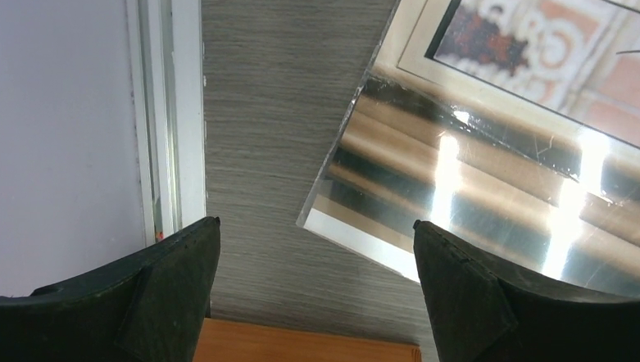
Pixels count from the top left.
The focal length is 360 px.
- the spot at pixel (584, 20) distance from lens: 17.7 cm
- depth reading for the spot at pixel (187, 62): 22.8 cm
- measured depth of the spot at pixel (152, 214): 28.1 cm
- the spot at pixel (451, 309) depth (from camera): 10.6 cm
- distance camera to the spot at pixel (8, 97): 19.5 cm
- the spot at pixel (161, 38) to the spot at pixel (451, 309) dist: 23.0 cm
